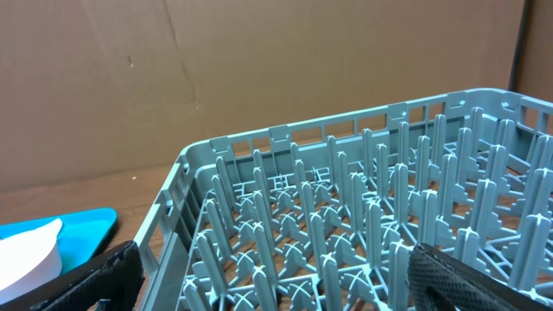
1. Find the depth of the surface at (238, 174).
463 millimeters
2. Find the depth of the surface at (537, 126).
352 millimeters
3. Find the depth of the surface at (132, 56).
548 millimeters
